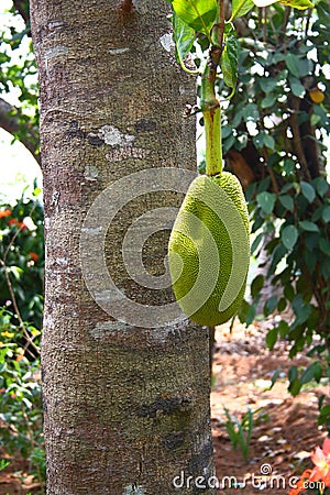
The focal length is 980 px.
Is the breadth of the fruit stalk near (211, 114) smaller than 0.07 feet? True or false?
False.
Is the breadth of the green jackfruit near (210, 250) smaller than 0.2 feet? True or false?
False.
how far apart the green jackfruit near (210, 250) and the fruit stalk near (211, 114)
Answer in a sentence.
The real-world distance between the green jackfruit near (210, 250) and the fruit stalk near (211, 114) is approximately 0.8 feet.
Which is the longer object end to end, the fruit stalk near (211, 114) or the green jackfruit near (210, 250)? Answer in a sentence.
If the fruit stalk near (211, 114) and the green jackfruit near (210, 250) were placed side by side, the bigger would be the green jackfruit.
